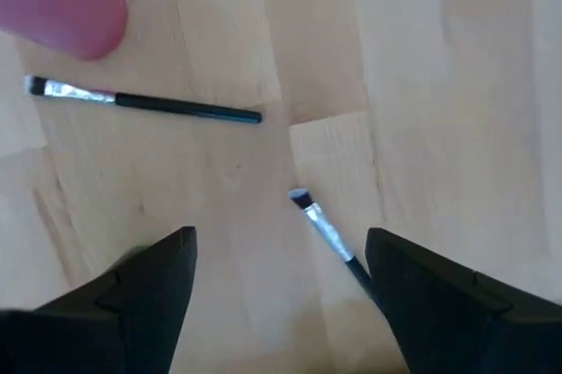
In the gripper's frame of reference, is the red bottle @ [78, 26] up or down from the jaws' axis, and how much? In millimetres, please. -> 69 millimetres up
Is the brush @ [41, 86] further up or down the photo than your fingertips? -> up
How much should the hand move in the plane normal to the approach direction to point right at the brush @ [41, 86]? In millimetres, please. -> 131 millimetres left, then 41 millimetres up
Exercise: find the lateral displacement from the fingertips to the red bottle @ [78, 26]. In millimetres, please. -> 88 millimetres left
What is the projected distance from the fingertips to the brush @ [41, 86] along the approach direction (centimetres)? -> roughly 10.2 centimetres
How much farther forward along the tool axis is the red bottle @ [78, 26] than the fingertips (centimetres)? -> roughly 6.7 centimetres
